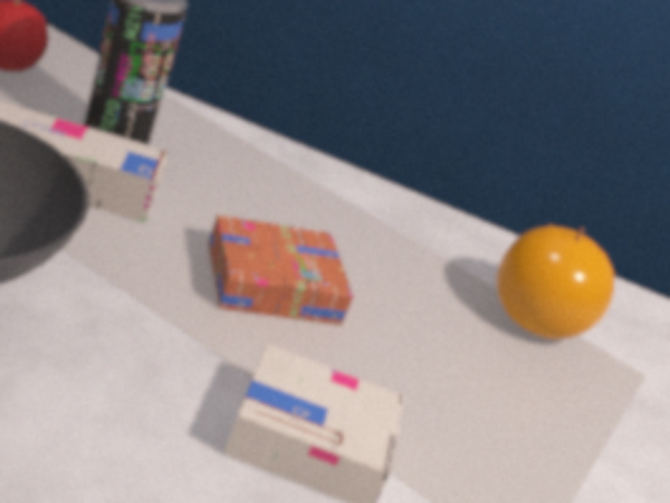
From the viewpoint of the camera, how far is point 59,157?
69.4 cm

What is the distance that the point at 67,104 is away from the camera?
86.1 cm

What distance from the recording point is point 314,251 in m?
0.75

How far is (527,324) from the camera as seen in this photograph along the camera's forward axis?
778 mm

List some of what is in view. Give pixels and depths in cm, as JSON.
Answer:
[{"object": "box", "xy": [317, 428], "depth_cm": 59.2}, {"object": "can", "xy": [135, 59], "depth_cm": 76.1}]

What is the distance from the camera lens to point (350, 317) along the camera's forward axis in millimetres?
743

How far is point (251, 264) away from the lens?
0.71 m
